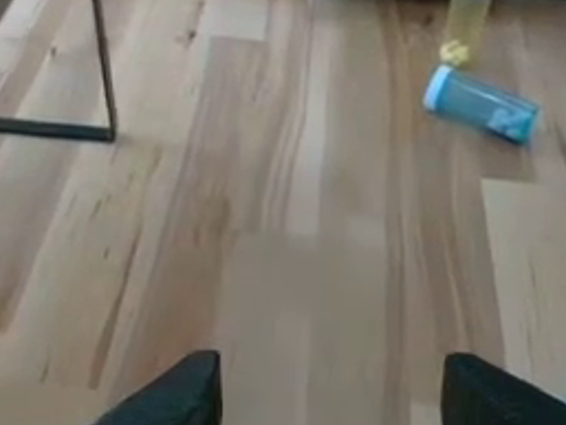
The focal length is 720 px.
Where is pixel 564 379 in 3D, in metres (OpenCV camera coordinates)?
(0.125, 0.074, 0.311)

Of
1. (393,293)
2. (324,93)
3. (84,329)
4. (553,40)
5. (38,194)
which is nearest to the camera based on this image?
(84,329)

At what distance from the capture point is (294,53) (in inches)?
18.49

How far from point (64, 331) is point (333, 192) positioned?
15.5cm

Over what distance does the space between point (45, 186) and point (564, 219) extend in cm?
27.5

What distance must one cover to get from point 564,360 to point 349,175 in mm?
147

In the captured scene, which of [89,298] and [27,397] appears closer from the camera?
[27,397]

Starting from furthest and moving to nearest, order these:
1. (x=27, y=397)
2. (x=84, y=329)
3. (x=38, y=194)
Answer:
(x=38, y=194) → (x=84, y=329) → (x=27, y=397)

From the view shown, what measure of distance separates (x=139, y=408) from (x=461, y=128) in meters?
0.372

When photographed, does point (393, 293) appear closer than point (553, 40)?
Yes

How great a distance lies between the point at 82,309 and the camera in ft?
1.061

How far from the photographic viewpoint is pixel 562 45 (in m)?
0.492

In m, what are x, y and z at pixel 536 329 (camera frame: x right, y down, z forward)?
(0.118, 0.055, 0.329)

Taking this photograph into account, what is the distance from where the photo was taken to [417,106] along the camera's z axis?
43.8 cm

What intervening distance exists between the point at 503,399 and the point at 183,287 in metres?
0.259

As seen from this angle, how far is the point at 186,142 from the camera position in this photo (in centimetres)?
40.5

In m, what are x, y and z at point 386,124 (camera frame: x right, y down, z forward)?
(0.061, -0.051, 0.425)

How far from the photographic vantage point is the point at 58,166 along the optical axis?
1.270 feet

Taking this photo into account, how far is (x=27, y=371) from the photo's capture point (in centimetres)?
30.0

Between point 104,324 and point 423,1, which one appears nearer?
point 104,324

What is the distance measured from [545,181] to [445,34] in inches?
4.99

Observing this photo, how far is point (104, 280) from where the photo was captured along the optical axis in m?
0.335

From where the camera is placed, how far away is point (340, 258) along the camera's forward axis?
35.3 cm
